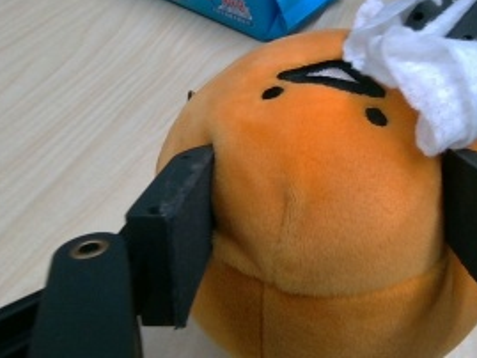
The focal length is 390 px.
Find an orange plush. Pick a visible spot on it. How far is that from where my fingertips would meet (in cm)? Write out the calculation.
Where the fingertips would meet: pixel (328, 171), depth ≈ 11.4 cm
Orange plush: pixel (336, 280), depth ≈ 7.5 cm
Ahead = object depth − fingertip depth = 7.5 − 11.4 = -3.9 cm
Right of the fingertips ≈ -0.2 cm
Down from the fingertips ≈ 1.9 cm
Distance = √(ahead² + right² + down²) = √((-3.9)² + (-0.2)² + 1.9²) = 4.3 cm
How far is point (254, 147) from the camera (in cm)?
8.3
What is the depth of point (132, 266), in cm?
6.5
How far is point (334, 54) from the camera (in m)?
0.10
